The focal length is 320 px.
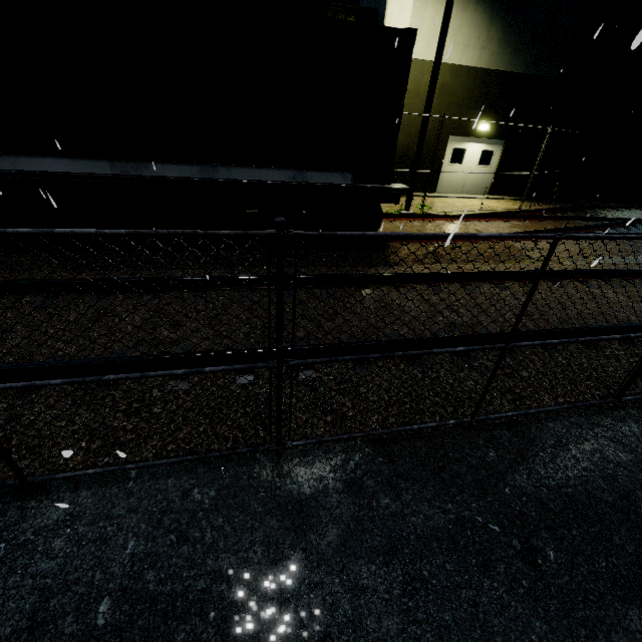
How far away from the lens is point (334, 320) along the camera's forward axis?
16.2ft

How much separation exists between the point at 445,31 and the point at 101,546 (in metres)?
13.3

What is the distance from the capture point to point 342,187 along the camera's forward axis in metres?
6.86

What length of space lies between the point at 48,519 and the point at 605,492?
4.80m

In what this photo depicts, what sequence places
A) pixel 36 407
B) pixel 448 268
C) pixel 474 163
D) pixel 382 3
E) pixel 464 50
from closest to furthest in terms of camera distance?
pixel 36 407, pixel 448 268, pixel 382 3, pixel 464 50, pixel 474 163

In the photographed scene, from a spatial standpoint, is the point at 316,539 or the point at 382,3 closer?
the point at 316,539

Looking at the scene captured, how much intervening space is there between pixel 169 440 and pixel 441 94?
648 inches

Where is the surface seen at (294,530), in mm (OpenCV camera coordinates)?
(-210, 1654, 2539)

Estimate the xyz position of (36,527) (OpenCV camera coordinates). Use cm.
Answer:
(-215, 156, 243)

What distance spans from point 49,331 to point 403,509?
4.74m

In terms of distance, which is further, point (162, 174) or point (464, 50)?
point (464, 50)

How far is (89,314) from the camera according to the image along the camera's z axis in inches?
181

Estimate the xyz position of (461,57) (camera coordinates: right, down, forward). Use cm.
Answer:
(574, -1072, 1307)

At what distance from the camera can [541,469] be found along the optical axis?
3.16 m

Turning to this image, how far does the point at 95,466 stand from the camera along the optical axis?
2801 mm

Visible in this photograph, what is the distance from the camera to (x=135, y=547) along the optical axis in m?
2.37

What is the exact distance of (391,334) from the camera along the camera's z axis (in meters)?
4.71

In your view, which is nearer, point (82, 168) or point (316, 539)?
point (316, 539)

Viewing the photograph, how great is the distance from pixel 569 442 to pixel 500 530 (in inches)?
59.7

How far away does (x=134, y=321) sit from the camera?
14.9ft

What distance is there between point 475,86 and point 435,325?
14.2m

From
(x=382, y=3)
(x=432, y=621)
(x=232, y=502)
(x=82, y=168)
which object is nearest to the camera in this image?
(x=432, y=621)

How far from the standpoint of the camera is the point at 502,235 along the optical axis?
230cm
